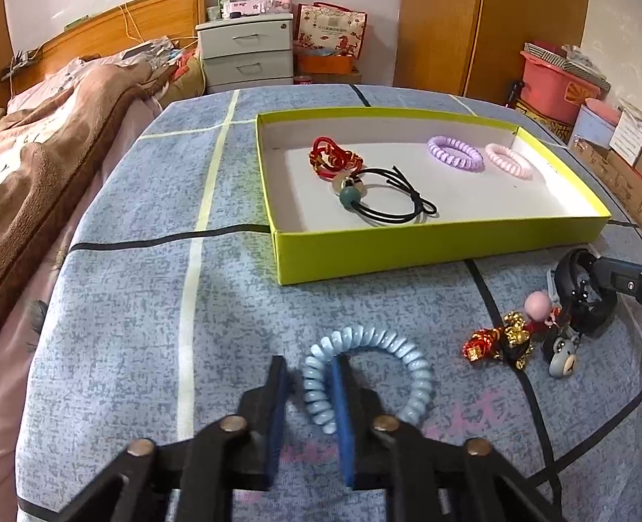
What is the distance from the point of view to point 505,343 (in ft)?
0.395

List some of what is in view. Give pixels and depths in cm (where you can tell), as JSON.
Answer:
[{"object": "light blue spiral hair tie", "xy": [412, 366]}, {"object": "yellow-green box", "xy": [412, 247], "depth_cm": 14.4}, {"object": "black elastic", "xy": [392, 202], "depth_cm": 19.4}, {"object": "red basket", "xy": [560, 79]}, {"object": "purple tie", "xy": [456, 153]}, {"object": "brown blanket", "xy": [15, 183]}]

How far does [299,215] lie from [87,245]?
143 mm

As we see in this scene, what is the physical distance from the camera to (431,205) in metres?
0.189

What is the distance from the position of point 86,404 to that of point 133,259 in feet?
0.289

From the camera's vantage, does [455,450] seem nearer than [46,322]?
Yes

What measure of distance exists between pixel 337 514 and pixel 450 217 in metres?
0.179

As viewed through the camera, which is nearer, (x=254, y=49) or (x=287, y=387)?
(x=287, y=387)

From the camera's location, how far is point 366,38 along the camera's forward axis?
139.9 cm

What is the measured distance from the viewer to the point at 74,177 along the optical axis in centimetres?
38.9

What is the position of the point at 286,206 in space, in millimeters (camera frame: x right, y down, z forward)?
(-21, -35, 189)

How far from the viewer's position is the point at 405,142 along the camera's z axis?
258 mm

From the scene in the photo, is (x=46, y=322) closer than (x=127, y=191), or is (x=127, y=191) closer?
(x=46, y=322)

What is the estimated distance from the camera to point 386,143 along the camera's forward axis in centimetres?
25.5

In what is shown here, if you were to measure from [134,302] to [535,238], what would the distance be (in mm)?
240

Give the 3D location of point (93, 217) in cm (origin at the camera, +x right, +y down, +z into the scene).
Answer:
(-16.7, -3.7, 17.8)

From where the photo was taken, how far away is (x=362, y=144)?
25.1 centimetres

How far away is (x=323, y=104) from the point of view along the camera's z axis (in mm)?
318
